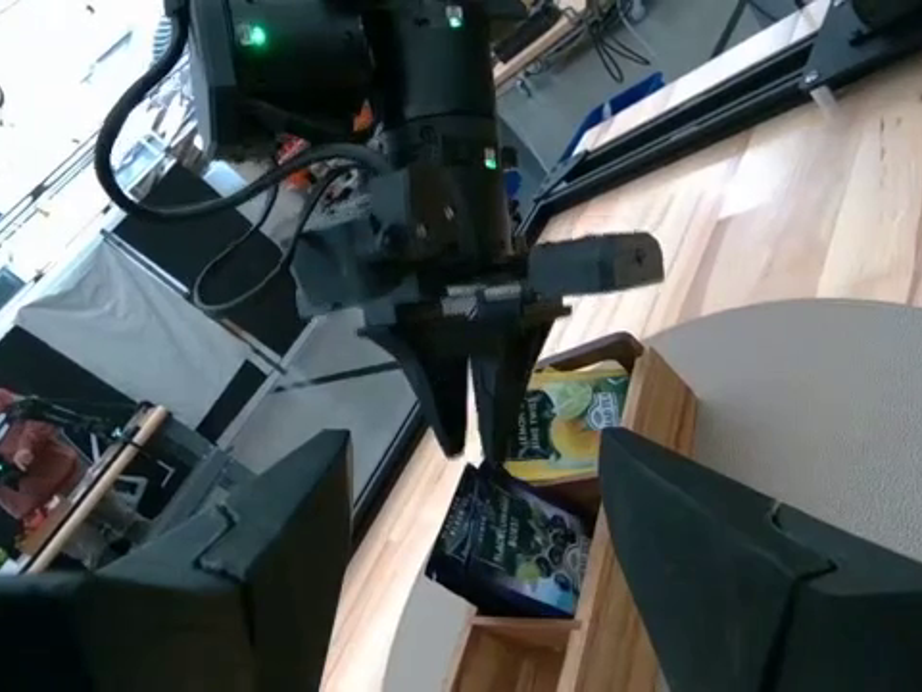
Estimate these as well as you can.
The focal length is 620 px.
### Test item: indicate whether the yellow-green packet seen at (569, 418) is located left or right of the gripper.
Right.

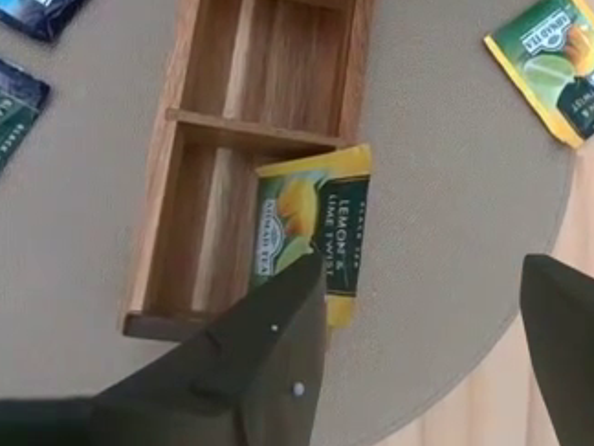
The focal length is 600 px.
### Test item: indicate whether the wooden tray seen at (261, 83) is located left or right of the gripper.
Left.

